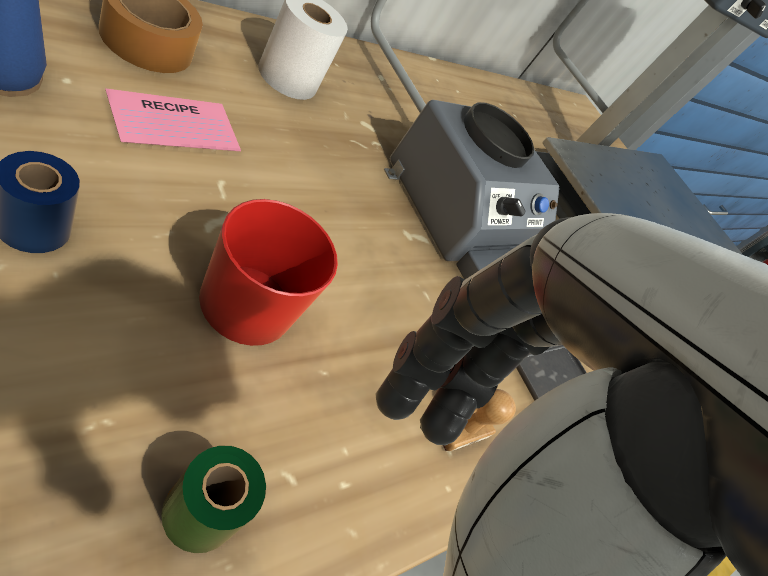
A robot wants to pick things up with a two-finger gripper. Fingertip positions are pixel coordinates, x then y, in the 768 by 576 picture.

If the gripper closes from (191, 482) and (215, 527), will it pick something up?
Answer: No

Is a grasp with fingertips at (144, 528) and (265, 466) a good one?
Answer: Yes

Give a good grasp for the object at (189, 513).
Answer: [[171, 461], [252, 539]]

